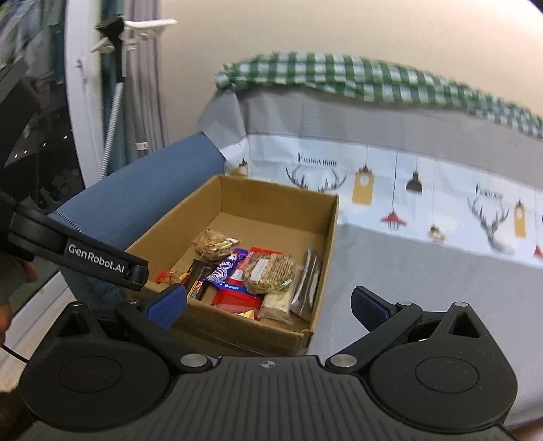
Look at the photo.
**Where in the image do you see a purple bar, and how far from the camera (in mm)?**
(225, 269), 395 mm

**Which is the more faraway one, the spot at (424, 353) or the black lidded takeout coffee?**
not in view

